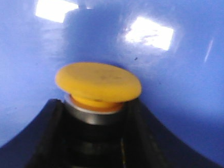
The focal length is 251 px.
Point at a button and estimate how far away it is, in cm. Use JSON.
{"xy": [98, 88], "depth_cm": 10.8}
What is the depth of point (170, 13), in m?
0.13
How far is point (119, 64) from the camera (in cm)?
13.8
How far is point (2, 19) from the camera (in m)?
0.14
